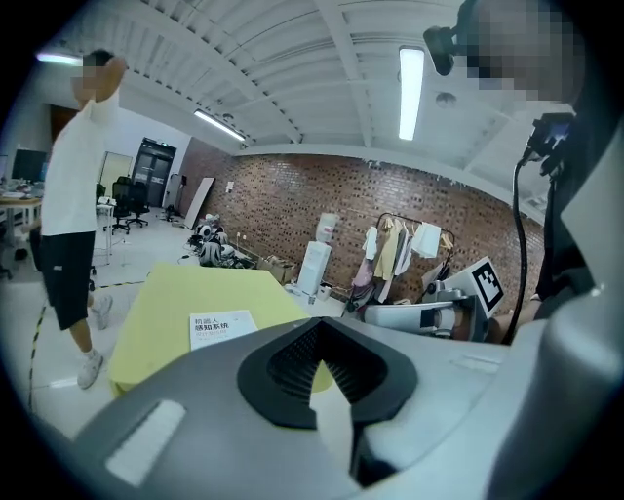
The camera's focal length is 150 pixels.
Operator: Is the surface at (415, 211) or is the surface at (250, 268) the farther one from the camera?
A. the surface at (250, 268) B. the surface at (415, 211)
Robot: A. the surface at (250, 268)
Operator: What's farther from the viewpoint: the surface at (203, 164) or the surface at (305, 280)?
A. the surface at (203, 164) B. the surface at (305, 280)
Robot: A. the surface at (203, 164)
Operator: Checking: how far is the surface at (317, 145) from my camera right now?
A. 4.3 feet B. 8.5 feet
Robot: B. 8.5 feet
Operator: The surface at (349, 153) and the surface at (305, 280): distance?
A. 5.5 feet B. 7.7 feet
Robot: B. 7.7 feet
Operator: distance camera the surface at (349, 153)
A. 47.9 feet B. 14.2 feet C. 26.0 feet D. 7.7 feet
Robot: D. 7.7 feet
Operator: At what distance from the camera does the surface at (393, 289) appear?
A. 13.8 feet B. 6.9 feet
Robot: B. 6.9 feet
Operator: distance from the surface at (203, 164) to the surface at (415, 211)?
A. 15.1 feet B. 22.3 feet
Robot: B. 22.3 feet
